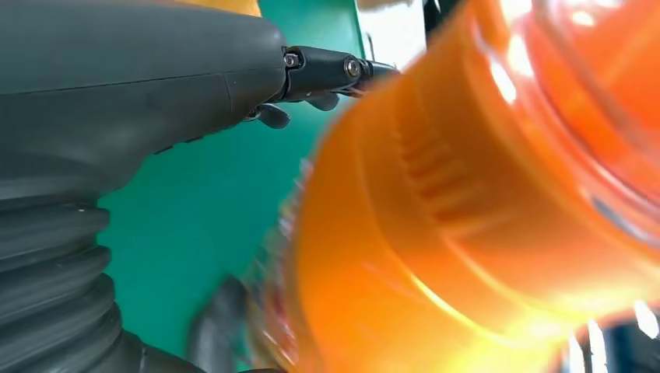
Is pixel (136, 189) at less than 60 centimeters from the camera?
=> Yes.
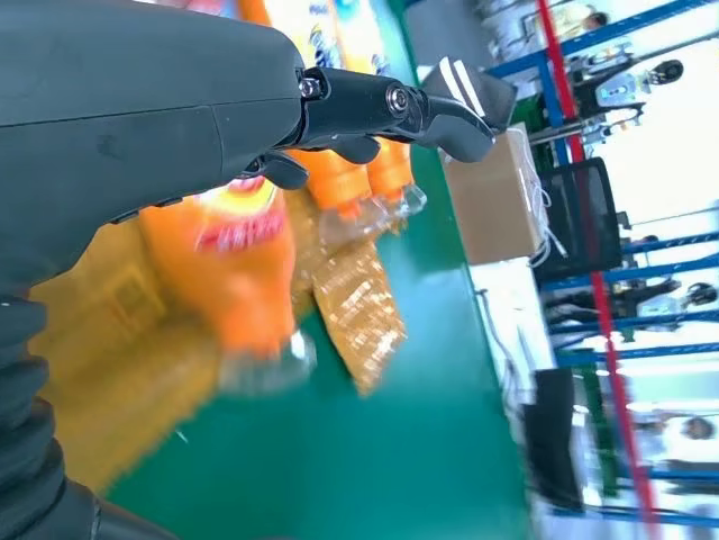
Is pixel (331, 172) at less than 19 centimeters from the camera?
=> No.
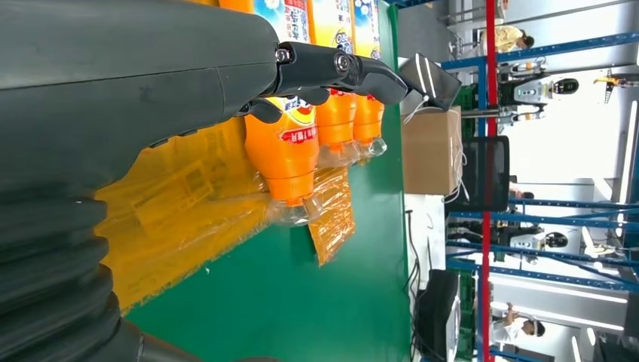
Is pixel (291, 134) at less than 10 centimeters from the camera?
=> No.
